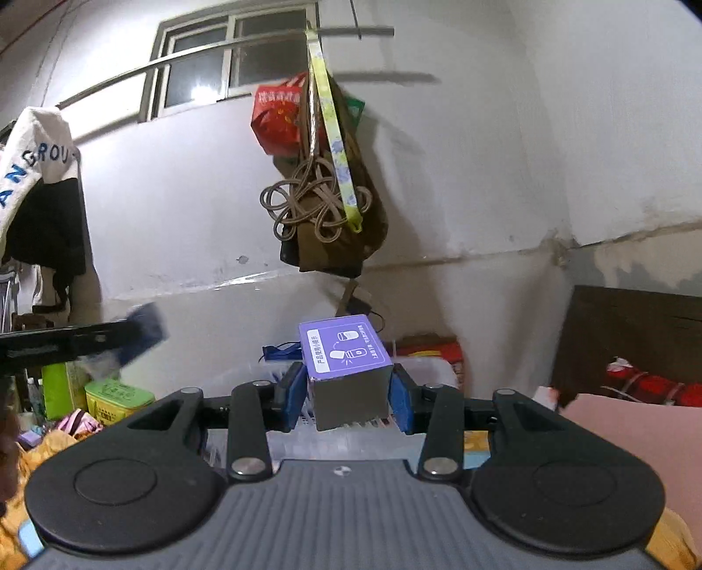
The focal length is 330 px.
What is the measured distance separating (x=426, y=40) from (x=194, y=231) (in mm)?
1153

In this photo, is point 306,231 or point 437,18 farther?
point 437,18

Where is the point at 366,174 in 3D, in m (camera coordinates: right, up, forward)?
(0.053, 0.315, 0.837)

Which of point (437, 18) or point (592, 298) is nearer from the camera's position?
point (592, 298)

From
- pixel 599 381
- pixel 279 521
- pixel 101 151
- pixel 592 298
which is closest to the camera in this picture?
pixel 279 521

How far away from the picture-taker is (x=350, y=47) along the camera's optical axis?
38.71 inches

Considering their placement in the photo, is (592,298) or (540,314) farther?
(540,314)

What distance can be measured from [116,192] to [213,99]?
1.699ft

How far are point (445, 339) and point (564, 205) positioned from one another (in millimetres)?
704

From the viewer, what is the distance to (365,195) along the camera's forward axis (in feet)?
2.441

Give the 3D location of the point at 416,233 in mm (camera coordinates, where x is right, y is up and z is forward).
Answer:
(223, 191, 1026)

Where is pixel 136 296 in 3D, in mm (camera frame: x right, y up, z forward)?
(-760, -14, 1005)

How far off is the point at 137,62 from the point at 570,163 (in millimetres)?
1846

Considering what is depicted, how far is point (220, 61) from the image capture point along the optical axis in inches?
40.80

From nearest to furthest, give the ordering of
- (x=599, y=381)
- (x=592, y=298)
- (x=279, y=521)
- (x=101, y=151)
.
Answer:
(x=279, y=521) → (x=599, y=381) → (x=592, y=298) → (x=101, y=151)

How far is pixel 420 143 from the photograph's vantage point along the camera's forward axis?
39.78 inches

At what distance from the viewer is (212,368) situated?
1.028m

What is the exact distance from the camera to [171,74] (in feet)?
3.405

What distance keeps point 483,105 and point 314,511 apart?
131.4 cm

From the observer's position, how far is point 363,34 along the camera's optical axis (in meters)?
0.846

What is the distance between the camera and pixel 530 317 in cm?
104.6

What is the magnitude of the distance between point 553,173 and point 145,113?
1632mm

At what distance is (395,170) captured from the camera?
1.014 m
